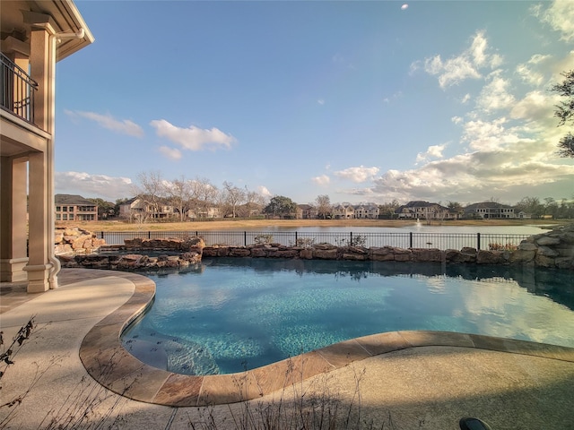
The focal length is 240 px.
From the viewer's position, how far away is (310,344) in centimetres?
440

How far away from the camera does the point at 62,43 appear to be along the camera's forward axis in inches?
236

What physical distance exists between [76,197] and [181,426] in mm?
64327

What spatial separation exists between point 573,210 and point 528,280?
659 cm

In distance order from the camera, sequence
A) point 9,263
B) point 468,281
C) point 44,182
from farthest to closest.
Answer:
point 468,281 > point 9,263 > point 44,182

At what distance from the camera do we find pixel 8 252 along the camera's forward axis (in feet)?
20.8

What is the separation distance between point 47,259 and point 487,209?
78410 millimetres

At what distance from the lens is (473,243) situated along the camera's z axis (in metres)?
14.6

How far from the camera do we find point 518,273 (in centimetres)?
944

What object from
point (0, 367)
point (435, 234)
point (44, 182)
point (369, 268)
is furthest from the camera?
point (435, 234)

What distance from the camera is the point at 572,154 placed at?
10.5 metres

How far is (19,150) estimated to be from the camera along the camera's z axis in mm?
5520

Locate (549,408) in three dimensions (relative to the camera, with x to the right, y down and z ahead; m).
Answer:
(2.41, 1.78, 2.20)

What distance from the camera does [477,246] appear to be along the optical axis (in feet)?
38.5

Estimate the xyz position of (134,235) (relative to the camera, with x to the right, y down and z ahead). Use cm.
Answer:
(-1236, 163, 1939)

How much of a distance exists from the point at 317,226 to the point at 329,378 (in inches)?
1465

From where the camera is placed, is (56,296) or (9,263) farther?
(9,263)

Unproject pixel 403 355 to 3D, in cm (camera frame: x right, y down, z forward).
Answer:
(150, 181, 309)

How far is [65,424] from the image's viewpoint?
2025mm

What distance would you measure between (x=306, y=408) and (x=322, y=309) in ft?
13.1

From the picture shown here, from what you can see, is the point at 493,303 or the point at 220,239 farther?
the point at 220,239

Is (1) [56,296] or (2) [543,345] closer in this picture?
(2) [543,345]

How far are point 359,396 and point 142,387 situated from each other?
2.24 meters
